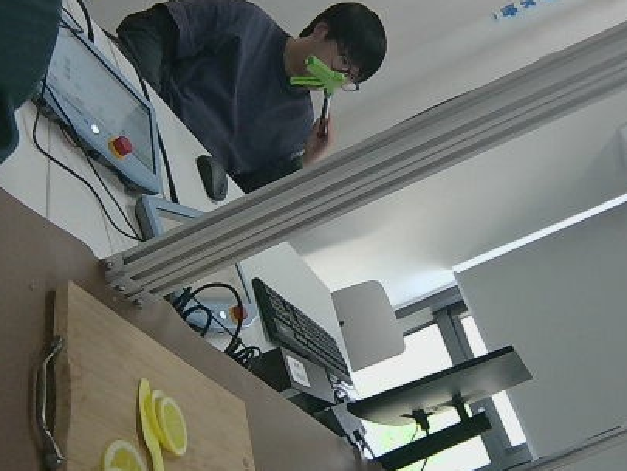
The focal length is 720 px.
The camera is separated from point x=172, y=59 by 1.817 metres.
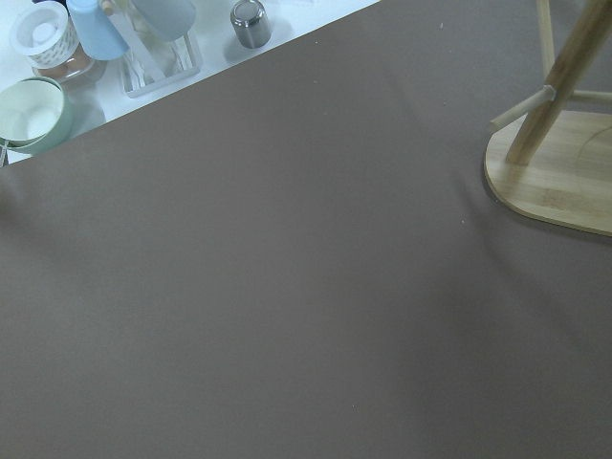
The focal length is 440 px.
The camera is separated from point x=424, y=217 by 0.490 metres.
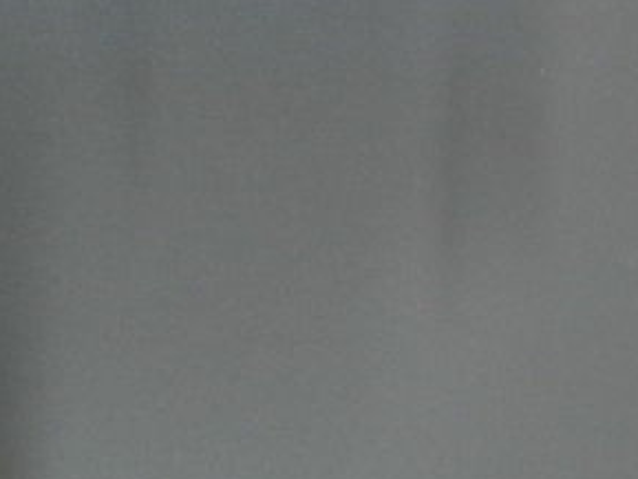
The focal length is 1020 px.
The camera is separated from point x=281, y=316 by 0.328 metres.
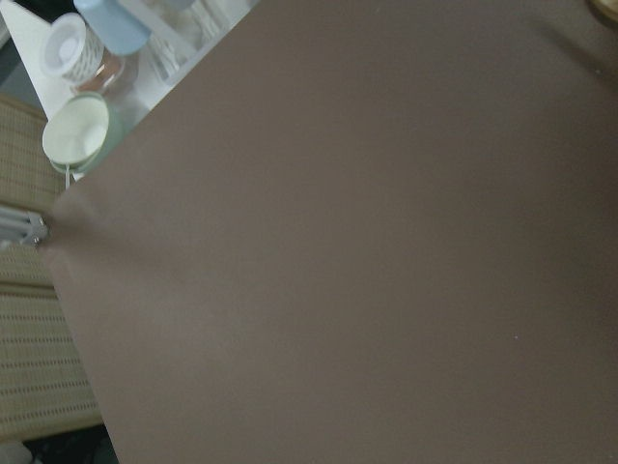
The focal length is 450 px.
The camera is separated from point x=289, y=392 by 0.448 metres.
